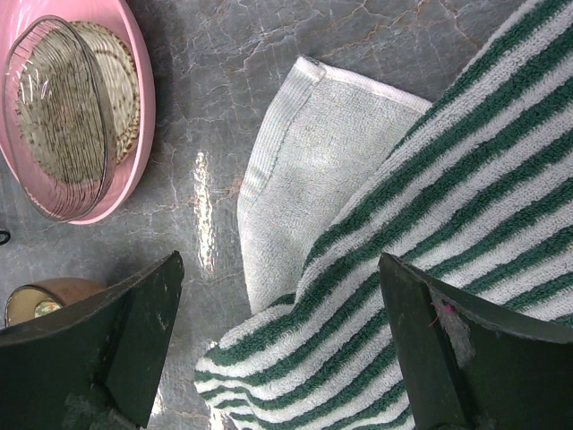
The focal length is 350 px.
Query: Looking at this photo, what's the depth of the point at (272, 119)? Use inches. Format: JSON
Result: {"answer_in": 7.9}
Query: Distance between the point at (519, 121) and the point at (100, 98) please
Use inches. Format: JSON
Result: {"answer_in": 9.2}
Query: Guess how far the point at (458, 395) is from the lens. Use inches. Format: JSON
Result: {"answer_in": 3.3}
